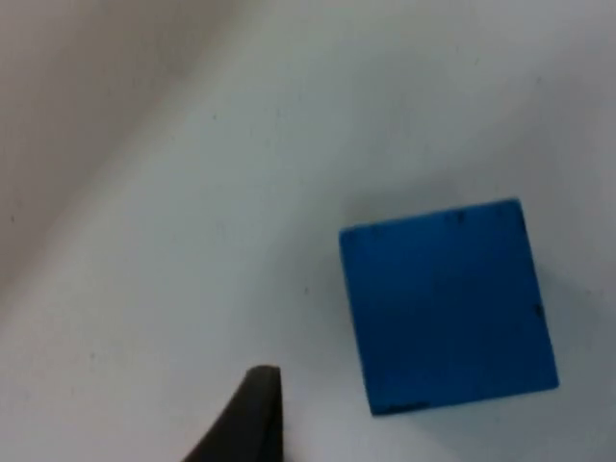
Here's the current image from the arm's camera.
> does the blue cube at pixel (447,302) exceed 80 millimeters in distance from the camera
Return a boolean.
True
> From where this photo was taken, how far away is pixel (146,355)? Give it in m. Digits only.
0.213
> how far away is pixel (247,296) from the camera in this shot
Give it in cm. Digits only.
21.4
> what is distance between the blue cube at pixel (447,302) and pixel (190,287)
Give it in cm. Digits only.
9.8
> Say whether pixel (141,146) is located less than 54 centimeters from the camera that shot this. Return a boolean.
True
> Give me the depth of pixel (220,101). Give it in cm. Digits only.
22.2
